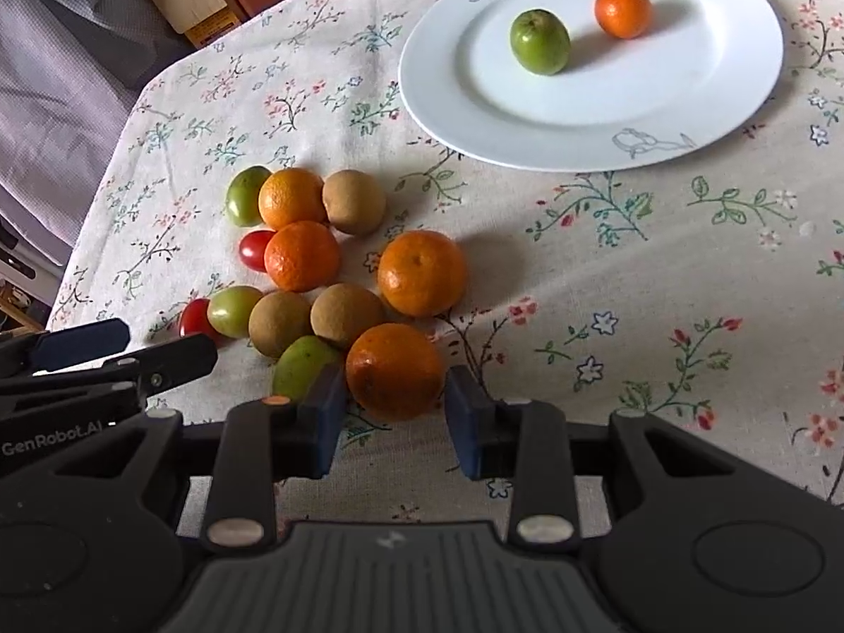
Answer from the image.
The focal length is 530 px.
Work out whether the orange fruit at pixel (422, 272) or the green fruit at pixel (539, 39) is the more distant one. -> green fruit
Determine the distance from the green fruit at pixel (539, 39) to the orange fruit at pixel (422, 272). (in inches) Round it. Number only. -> 5
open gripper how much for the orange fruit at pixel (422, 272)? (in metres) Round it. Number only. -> 0.03
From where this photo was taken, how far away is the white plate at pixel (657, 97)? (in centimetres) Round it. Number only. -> 20
